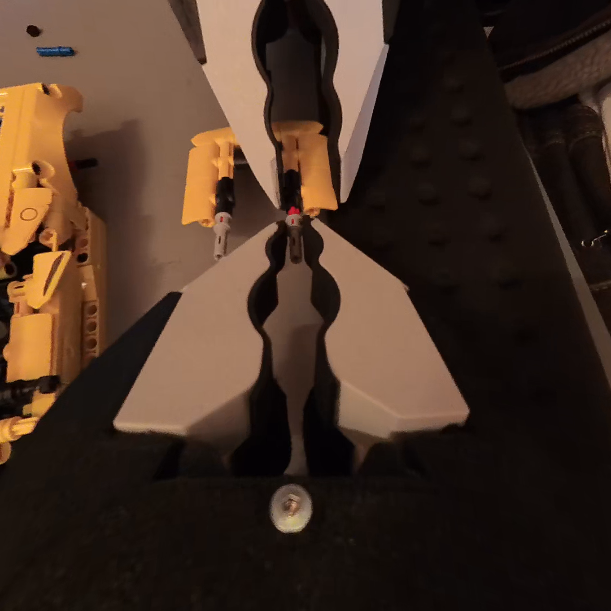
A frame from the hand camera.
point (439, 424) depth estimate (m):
0.068
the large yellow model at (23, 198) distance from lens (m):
0.142
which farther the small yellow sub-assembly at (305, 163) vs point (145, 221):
point (145, 221)
